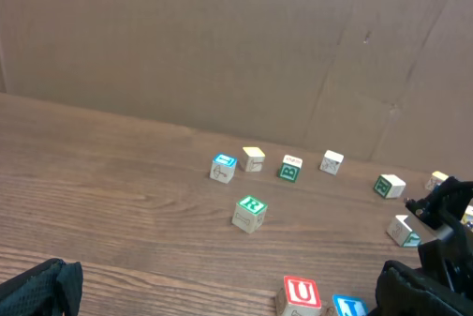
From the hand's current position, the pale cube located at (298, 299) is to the right.
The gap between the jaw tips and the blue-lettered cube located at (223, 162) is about 14 in.
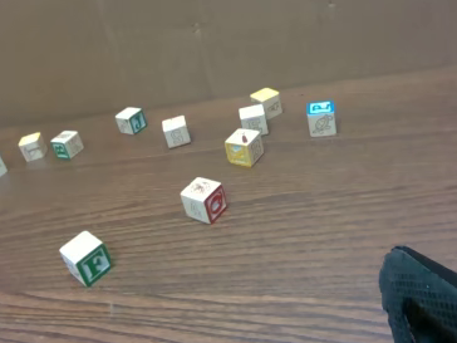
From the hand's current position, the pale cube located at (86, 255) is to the left.
